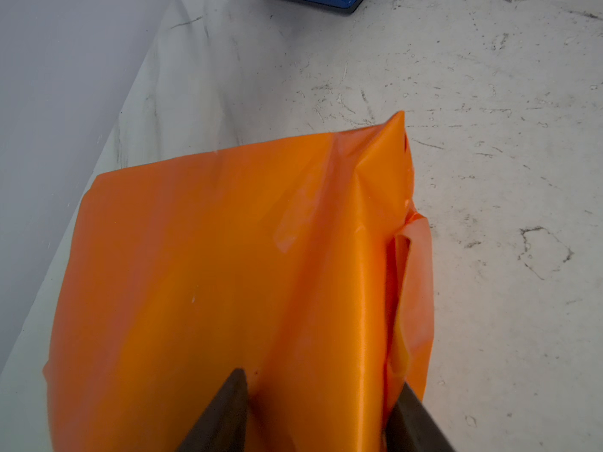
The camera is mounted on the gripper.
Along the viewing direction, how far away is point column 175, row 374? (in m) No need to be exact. 0.11 m
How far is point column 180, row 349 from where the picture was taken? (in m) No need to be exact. 0.11 m
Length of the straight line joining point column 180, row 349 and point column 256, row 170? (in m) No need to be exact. 0.07 m
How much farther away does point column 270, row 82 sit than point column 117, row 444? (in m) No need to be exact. 0.17 m
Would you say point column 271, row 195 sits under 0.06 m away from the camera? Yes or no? no
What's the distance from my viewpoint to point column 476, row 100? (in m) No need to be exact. 0.18 m
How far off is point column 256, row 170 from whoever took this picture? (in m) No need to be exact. 0.13 m
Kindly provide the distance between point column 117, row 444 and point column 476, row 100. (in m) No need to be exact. 0.24 m
